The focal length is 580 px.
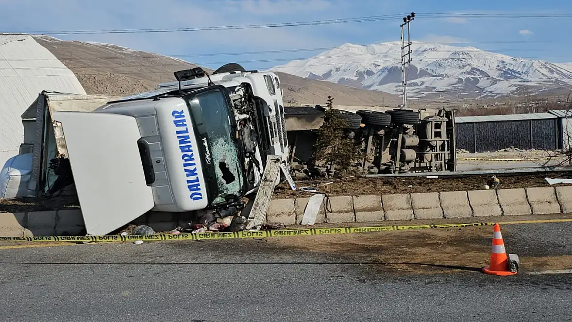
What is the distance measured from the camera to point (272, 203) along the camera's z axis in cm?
954

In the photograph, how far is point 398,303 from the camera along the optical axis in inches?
211

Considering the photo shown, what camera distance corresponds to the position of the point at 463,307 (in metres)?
5.19

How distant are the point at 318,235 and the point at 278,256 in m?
1.34

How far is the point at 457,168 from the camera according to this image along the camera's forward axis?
24.0 meters

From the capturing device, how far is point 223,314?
5.24 metres

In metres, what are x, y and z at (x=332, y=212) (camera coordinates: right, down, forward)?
(0.75, 0.83, 9.55)

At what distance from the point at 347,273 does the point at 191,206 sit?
2.92 metres

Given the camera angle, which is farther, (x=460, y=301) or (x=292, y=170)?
(x=292, y=170)

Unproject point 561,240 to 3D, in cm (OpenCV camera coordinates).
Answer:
(356, 103, 756)

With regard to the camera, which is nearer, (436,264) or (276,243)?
(436,264)

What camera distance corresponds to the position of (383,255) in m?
7.21

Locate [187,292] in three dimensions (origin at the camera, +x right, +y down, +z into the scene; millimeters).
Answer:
(-996, 1339, 5934)

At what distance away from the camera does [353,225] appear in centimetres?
927

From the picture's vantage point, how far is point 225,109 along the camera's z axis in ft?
29.1

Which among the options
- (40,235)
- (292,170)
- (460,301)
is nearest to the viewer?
(460,301)

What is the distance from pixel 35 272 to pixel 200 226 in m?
2.72

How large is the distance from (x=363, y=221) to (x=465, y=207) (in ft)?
5.53

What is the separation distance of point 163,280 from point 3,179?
7.79 meters

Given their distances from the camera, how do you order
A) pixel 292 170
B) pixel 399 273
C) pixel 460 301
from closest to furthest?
pixel 460 301 < pixel 399 273 < pixel 292 170

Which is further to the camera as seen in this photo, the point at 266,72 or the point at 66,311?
the point at 266,72

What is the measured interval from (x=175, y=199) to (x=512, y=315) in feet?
16.3

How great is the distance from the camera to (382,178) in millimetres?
11266
